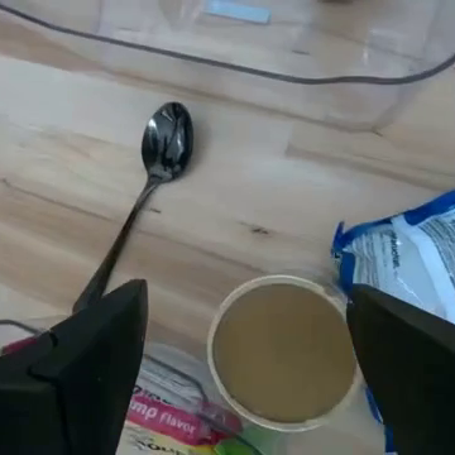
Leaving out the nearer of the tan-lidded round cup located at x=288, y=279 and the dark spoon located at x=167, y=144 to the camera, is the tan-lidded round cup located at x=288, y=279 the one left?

No.

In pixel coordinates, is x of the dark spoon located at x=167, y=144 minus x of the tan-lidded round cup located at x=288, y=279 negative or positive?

Negative.

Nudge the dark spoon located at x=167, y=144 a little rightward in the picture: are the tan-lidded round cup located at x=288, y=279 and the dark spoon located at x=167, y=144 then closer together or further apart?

Closer together.

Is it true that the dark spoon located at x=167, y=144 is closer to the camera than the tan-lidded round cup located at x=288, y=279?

No.

